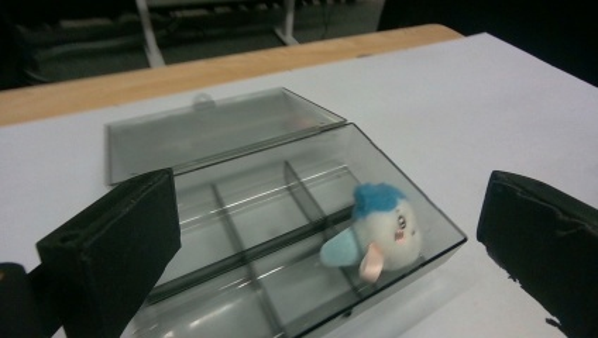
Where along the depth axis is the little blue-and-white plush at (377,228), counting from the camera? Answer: Approximately 17.9cm.
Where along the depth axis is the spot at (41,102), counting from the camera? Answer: Approximately 32.3cm.
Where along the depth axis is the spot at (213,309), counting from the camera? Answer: Approximately 18.2cm.
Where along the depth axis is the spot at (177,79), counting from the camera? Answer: Approximately 37.8cm.
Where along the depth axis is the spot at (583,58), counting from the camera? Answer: Approximately 55.2cm.
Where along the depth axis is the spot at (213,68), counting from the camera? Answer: Approximately 40.5cm.
